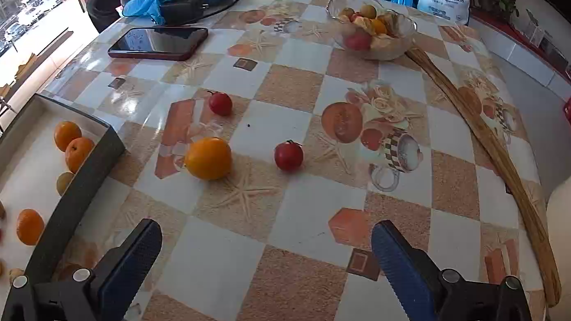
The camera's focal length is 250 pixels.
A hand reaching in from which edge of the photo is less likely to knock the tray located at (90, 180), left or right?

right

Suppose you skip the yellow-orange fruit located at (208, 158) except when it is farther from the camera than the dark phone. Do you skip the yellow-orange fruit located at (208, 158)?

yes

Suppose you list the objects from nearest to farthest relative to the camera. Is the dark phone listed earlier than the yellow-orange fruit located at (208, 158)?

no

